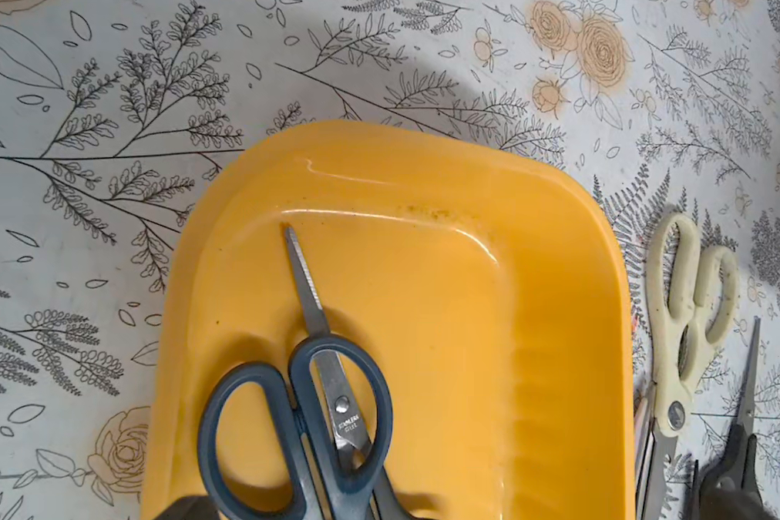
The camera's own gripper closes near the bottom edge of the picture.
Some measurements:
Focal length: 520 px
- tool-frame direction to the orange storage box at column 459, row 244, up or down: down
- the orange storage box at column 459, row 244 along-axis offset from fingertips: 0.15 m
